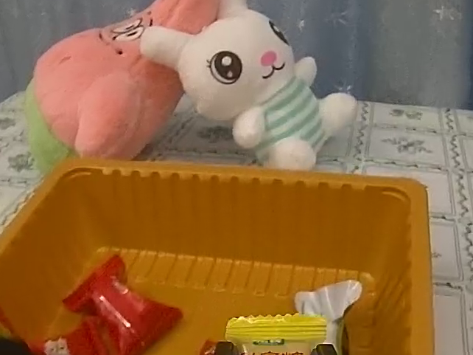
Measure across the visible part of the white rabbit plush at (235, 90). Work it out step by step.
Physical size ~ 10.6 cm
Endpoints: (207, 120), (287, 38)
Size in pixels = sqrt((287 - 207)**2 + (120 - 38)**2) = 115 px
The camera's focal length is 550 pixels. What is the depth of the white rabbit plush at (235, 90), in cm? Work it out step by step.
Distance = focal length * physical size / size in pixels = 550 * 10.6 / 115 = 50.7 cm
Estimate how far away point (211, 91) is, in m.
0.460
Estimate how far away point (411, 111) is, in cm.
64.1
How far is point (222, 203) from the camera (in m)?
0.388
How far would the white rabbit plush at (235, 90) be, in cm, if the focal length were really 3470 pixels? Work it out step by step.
Distance = focal length * physical size / size in pixels = 3470 * 10.6 / 115 = 319.8 cm
